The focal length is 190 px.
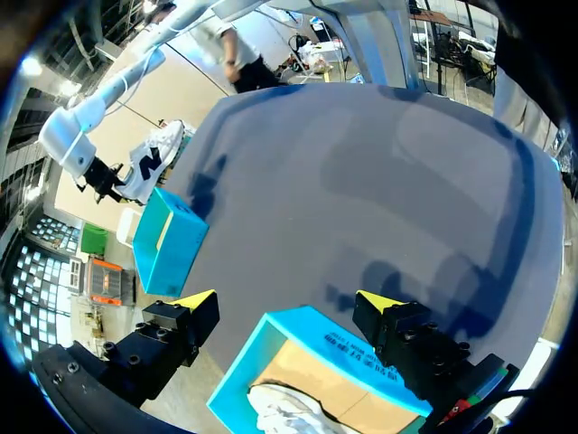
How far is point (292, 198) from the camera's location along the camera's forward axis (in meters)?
0.462

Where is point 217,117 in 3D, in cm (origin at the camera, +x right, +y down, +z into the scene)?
(-38.6, -56.7, 88.9)

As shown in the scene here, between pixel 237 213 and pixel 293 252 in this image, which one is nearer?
pixel 293 252

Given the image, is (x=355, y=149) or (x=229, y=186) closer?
(x=355, y=149)

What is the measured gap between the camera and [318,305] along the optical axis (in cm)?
34.9

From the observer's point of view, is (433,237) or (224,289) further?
(224,289)

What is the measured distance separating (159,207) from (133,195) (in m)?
0.341

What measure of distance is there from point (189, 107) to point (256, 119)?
1.774 m

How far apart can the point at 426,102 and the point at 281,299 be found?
632mm

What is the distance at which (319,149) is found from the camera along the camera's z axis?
46.6 cm

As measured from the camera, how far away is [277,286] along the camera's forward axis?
0.408m

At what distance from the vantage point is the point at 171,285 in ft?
1.767

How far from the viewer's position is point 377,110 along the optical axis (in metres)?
0.410

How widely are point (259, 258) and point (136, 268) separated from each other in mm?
3927

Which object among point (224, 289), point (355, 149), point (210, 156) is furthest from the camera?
point (210, 156)

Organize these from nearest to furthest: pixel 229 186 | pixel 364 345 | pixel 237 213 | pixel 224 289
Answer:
1. pixel 364 345
2. pixel 224 289
3. pixel 237 213
4. pixel 229 186

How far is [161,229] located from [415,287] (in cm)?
98.9

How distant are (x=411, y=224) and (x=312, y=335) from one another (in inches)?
10.30

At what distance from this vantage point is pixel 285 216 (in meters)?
0.455

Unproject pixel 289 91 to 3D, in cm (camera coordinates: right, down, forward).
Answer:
(0.8, -51.2, 63.1)

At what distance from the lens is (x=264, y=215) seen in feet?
1.605

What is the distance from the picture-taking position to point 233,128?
73.6cm

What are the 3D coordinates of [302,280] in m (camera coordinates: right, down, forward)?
(0.030, 0.123, 0.384)
